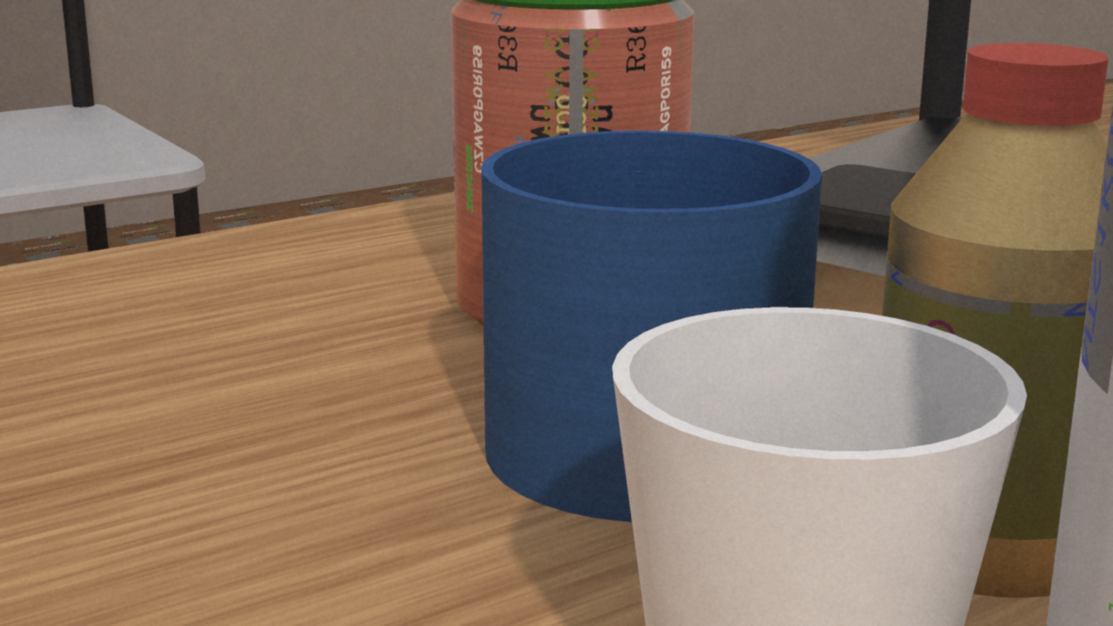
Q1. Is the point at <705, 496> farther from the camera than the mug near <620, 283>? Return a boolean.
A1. false

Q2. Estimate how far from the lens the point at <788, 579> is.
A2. ~24.6 cm

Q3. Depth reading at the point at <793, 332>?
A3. ~30.0 cm

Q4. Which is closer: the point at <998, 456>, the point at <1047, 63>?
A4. the point at <998, 456>

